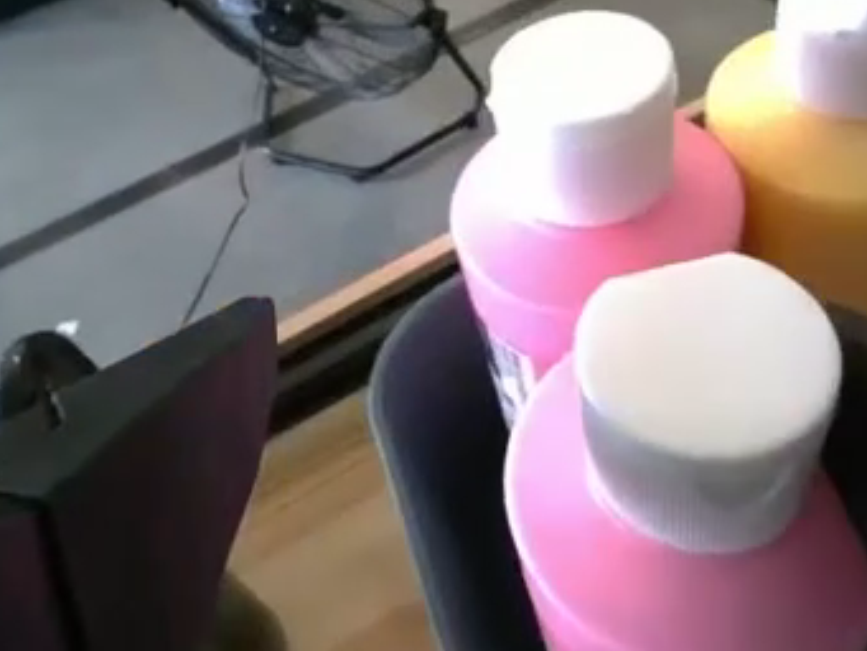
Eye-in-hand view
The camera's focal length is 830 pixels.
fingertip-to-pink squeeze bottle at pixel x=598, y=191 distance: 2.5 centimetres
measured fingertip distance to the yellow bottle at pixel x=858, y=113: 6.7 centimetres
